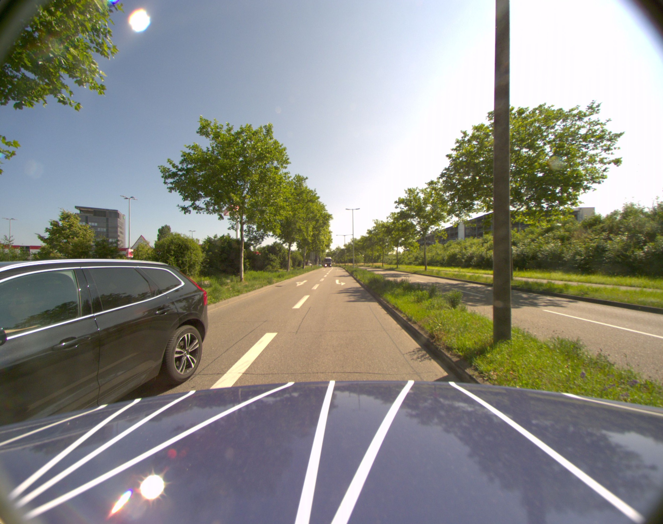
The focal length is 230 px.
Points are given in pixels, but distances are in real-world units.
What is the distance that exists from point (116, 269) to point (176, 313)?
17302mm

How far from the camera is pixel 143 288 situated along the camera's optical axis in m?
2.83

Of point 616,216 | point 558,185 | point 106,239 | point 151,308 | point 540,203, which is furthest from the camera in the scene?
point 616,216

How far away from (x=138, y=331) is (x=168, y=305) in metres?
0.71

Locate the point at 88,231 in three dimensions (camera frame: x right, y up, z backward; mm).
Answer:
(-20208, 2703, -19276)

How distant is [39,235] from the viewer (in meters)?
18.0

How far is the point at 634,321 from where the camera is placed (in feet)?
21.8

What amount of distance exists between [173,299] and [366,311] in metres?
5.73

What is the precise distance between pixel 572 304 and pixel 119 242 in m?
23.5

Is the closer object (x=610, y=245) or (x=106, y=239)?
(x=106, y=239)

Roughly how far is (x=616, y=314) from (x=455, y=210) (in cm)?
1200

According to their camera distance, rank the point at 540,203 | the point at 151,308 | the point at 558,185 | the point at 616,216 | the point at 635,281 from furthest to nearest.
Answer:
the point at 616,216
the point at 635,281
the point at 540,203
the point at 558,185
the point at 151,308

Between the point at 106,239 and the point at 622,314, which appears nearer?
the point at 622,314

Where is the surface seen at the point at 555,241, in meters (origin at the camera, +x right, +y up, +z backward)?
(24.96, 2.59, -26.06)

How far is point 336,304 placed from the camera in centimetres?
925

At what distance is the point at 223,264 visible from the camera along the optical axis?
28.1 m

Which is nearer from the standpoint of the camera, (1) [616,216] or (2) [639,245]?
(2) [639,245]

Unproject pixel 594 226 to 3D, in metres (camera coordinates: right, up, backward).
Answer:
(27.96, 4.09, -24.87)

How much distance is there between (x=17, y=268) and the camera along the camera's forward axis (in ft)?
32.3

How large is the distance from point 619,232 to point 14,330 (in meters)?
35.3

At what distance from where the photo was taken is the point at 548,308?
832cm

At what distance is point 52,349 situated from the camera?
70.9 inches

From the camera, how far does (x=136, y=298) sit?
2.60 meters
